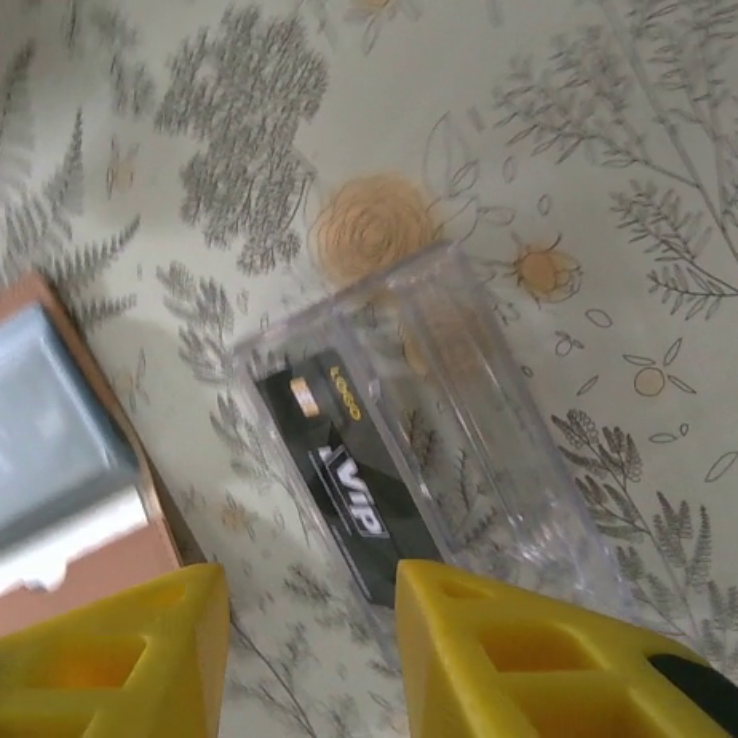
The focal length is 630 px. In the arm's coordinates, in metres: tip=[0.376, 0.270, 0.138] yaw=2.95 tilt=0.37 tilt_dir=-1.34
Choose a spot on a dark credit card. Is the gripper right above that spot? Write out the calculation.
Dark credit card: pixel (366, 505)
Spot straight below the gripper: (355, 449)
Offset right in the picture ≈ 0.003 m
Offset up in the picture ≈ -0.019 m
Picture right, in the arm's axes = (cos(yaw), sin(yaw)) = (cos(2.95), sin(2.95)) = (-0.982, 0.190)
Picture up, in the arm's axes = (-sin(yaw), cos(yaw)) = (-0.190, -0.982)
Move = offset right × picture right + offset up × picture up = 0.003 × (-0.982, 0.190) + (-0.019) × (-0.190, -0.982) = (0.001, 0.019) m
Goal = tip + move = (0.376, 0.270) + (0.001, 0.019) = (0.377, 0.289) m
Distance to move = √(0.001² + 0.019²) = 0.019 m
Lined up (within 0.02 m)? 0.019 < 0.02, so yes
